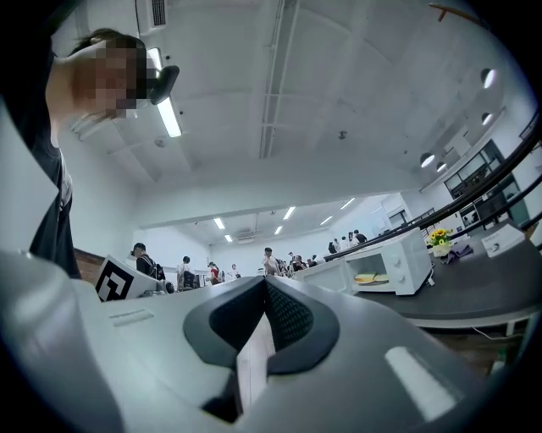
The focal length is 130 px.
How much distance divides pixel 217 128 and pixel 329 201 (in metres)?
2.79

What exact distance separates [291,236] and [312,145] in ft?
12.75

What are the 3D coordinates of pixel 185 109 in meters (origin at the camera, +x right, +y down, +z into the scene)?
(-1.301, -1.665, 1.483)

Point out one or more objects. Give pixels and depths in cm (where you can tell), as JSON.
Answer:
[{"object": "white box", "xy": [506, 239]}, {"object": "food", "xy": [371, 277], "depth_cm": 59.4}]

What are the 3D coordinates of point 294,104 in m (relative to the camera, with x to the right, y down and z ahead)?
(0.489, -2.033, 1.918)

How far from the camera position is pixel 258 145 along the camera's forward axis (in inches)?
98.95

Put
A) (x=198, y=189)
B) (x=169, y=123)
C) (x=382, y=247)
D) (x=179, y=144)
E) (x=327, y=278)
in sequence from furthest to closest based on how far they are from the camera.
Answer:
(x=198, y=189)
(x=179, y=144)
(x=169, y=123)
(x=327, y=278)
(x=382, y=247)

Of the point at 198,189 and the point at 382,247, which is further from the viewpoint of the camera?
the point at 198,189

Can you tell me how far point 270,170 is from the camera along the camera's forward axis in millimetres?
2704

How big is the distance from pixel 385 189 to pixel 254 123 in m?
4.00

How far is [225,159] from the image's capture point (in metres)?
2.69

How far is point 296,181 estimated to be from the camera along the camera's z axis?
268.2cm

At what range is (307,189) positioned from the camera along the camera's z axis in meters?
2.65

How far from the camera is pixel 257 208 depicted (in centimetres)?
238.5

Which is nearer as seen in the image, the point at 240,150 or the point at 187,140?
the point at 187,140

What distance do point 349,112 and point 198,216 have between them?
147.30 inches

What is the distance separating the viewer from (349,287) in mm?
676

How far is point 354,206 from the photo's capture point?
512.8 cm
